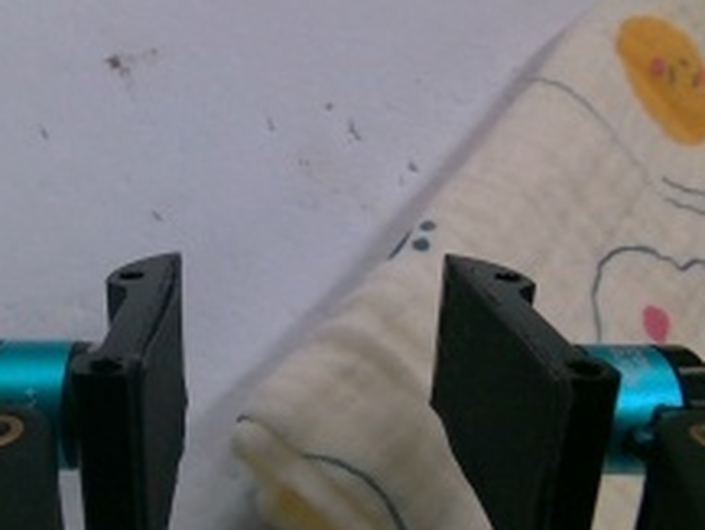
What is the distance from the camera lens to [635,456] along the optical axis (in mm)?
79

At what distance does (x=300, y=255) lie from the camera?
0.15 meters

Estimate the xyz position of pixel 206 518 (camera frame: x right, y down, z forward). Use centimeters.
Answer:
(-2.5, 4.4, 11.9)

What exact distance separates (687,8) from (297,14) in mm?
108

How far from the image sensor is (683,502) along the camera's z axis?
65mm

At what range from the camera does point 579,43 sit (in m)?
0.19

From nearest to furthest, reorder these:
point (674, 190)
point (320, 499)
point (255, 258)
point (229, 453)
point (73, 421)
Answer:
point (73, 421) < point (320, 499) < point (229, 453) < point (255, 258) < point (674, 190)

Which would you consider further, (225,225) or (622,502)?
(225,225)

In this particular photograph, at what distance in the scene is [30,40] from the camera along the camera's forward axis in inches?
6.25

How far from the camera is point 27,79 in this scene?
0.503 ft

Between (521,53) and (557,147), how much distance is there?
0.06 m

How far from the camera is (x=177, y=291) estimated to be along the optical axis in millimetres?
92

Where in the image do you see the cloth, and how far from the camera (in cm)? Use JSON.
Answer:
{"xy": [693, 216], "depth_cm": 18.1}

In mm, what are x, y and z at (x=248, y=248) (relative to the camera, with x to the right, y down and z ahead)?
(-22, -3, 149)

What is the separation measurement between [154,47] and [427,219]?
82 millimetres

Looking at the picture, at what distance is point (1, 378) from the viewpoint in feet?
0.24

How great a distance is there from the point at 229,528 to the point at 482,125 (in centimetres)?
12.1

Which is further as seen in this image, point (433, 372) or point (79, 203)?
point (79, 203)
